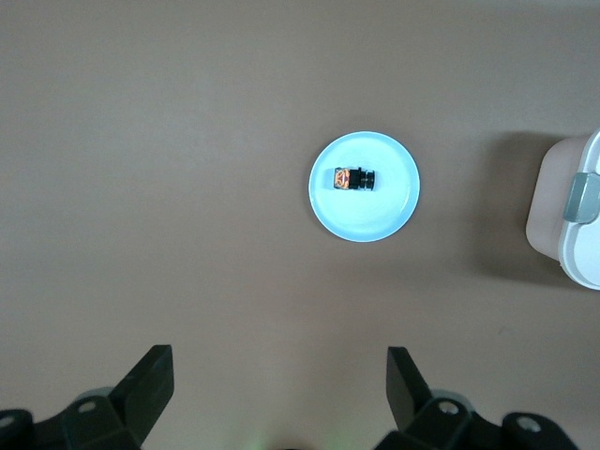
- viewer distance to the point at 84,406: 4.1 inches
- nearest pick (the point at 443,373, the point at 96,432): the point at 96,432
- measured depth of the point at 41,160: 25.4 inches
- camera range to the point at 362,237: 24.9 inches
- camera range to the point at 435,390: 27.1 inches
